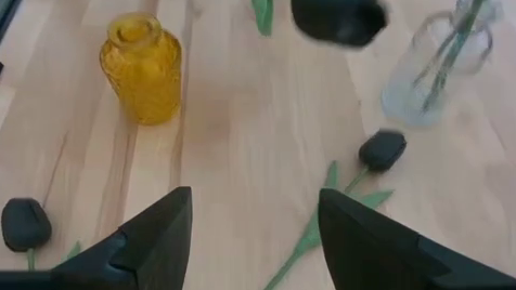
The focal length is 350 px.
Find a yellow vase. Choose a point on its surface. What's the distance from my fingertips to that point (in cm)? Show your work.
Where the fingertips would meet: pixel (259, 199), depth ≈ 10.9 cm
Yellow vase: pixel (140, 51), depth ≈ 29.0 cm
Ahead = object depth − fingertip depth = 29.0 − 10.9 = 18.1 cm
Right of the fingertips ≈ -8.1 cm
Down from the fingertips ≈ -9.2 cm
Total distance = √(ahead² + right² + down²) = √(18.1² + (-8.1)² + (-9.2)²) = 21.9 cm
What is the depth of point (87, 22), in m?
0.44
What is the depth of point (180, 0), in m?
0.47
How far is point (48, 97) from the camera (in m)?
0.37
